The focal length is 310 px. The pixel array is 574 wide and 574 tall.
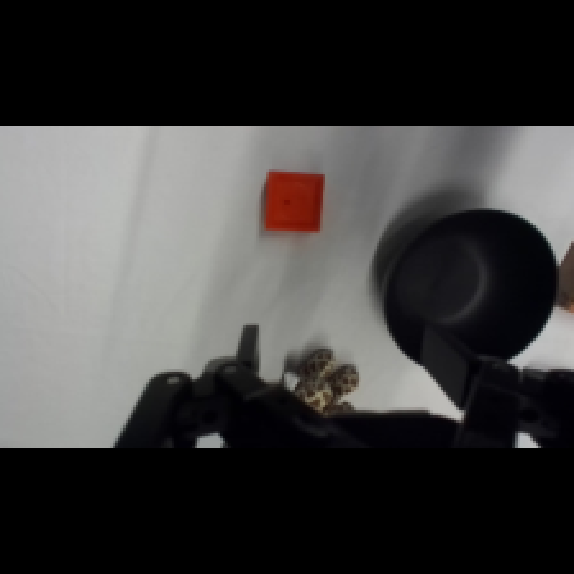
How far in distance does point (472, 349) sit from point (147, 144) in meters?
0.43

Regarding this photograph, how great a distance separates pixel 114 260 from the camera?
36.8 centimetres

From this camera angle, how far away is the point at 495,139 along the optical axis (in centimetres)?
33.6

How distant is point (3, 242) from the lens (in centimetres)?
36.3

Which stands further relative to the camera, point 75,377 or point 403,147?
point 75,377

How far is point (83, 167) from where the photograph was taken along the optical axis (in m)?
0.34

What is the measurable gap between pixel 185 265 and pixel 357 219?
20.9 cm

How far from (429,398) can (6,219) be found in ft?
1.85

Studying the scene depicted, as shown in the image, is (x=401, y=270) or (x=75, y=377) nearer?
(x=401, y=270)

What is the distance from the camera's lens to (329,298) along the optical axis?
38.1 centimetres

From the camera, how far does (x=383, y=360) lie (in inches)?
15.82

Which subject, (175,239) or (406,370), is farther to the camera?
(406,370)

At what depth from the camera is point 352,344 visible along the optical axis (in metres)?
0.40

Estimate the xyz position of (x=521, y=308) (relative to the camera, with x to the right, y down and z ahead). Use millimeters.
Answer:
(255, 20, 339)

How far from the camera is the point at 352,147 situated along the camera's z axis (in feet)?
1.11

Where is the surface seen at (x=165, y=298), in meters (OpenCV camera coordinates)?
(-0.151, 0.009, 0.380)

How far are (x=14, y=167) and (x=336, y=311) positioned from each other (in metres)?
0.40

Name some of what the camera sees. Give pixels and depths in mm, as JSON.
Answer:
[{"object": "black bowl", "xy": [470, 283], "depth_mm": 371}, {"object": "red cube", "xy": [293, 201], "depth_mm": 305}, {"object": "white table", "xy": [116, 257], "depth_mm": 367}]
